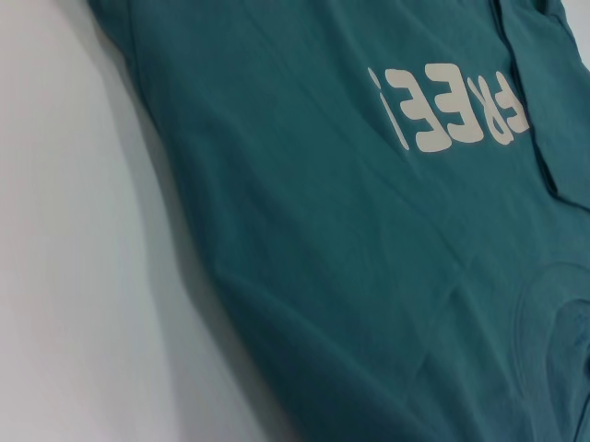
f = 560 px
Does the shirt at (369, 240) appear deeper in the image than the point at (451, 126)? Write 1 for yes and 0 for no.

0

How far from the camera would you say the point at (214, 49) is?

9.3 inches

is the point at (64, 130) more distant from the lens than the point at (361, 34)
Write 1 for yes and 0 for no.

0

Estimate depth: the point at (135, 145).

8.0 inches

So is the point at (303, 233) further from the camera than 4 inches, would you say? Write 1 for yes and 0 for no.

1

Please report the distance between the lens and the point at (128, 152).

7.9 inches

